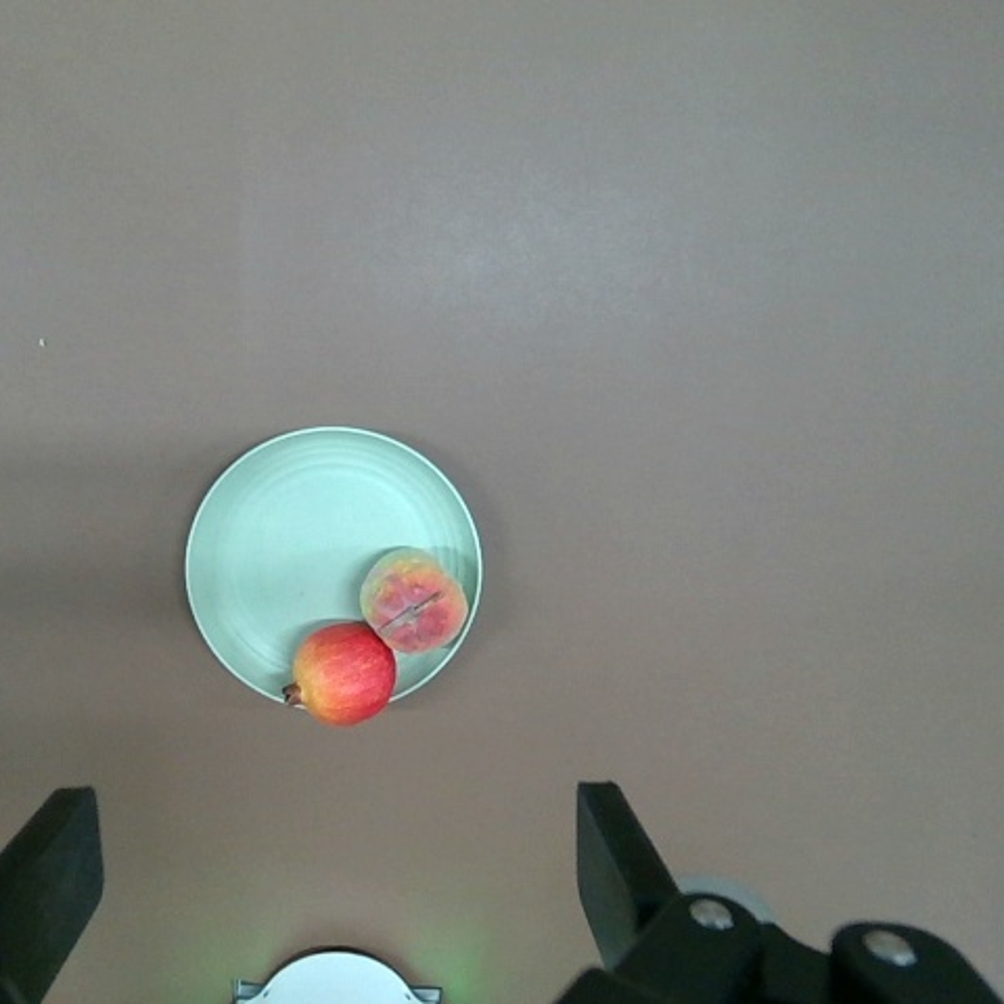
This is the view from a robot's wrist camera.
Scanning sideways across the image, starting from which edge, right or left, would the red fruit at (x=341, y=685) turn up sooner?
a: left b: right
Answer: a
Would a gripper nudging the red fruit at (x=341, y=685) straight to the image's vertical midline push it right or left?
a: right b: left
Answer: a
